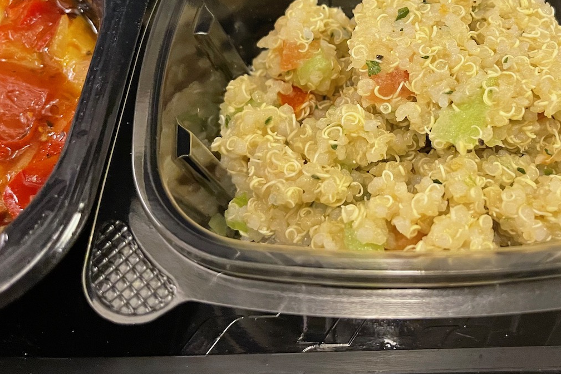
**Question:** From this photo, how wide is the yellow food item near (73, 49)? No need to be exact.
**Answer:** ~0.01 m

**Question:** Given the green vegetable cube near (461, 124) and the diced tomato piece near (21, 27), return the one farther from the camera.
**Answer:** The diced tomato piece

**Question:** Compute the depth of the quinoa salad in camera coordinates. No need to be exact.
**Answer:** ~0.13 m

